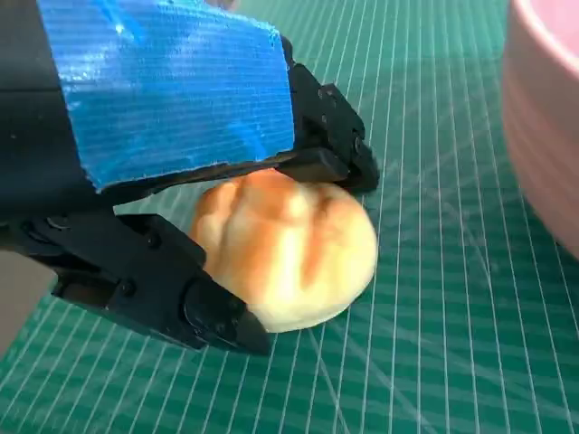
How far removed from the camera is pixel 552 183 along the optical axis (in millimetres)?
104

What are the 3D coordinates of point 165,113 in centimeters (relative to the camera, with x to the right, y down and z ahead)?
(-2.2, -1.9, 6.2)

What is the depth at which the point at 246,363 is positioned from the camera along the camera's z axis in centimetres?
14.4

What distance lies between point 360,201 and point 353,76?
11.7cm

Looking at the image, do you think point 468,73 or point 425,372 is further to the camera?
point 468,73

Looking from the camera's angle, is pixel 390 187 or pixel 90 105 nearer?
pixel 90 105

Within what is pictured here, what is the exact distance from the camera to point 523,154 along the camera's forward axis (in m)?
0.114

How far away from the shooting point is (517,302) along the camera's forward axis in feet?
0.466

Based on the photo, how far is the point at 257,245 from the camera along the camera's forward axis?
5.16 inches

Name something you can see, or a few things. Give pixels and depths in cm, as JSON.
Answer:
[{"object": "bread roll", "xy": [285, 250], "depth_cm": 13.0}]

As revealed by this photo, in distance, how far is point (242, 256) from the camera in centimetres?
13.0

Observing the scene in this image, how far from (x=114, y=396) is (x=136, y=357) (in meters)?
0.016

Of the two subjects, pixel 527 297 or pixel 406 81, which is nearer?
pixel 527 297

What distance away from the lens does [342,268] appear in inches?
5.23

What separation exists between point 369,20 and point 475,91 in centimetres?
12.7

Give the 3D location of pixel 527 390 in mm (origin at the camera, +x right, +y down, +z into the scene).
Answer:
(84, 60, 123)

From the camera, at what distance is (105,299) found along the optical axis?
73 mm

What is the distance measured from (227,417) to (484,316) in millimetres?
107
